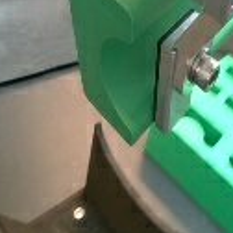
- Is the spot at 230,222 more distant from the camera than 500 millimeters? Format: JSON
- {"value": false}
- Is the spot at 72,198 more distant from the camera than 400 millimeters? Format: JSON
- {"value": false}
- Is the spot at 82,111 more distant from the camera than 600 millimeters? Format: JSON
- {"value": false}
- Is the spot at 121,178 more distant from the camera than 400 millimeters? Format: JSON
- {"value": false}
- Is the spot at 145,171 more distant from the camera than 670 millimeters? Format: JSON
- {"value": false}
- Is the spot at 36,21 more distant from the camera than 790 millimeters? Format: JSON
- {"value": false}
